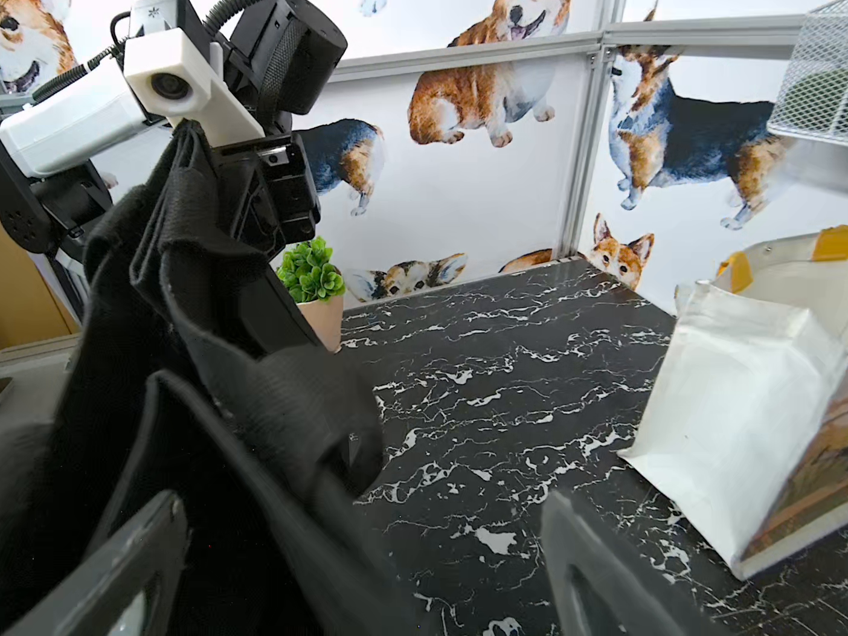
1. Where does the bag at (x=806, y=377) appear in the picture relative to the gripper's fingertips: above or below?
above
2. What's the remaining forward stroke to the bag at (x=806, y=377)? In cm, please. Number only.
19.4
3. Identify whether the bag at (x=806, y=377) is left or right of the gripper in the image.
right
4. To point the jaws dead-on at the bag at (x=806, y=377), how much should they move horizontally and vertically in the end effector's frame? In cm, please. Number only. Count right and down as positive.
(34.7, 12.0)
